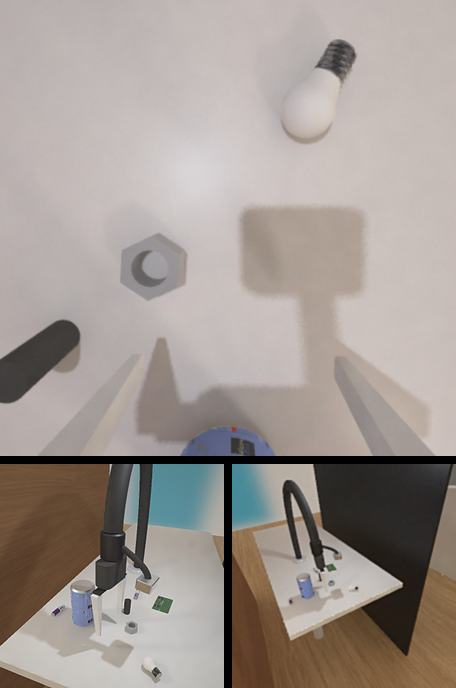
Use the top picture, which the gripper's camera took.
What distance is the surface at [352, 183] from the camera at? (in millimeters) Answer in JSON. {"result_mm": 176}
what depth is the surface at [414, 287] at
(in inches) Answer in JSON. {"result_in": 7.1}
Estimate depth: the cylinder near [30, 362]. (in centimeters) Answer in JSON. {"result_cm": 14.6}
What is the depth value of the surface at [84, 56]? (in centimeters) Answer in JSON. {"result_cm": 17.2}
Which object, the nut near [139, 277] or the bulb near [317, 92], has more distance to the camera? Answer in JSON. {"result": "nut"}
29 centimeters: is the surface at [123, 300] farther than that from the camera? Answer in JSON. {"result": false}
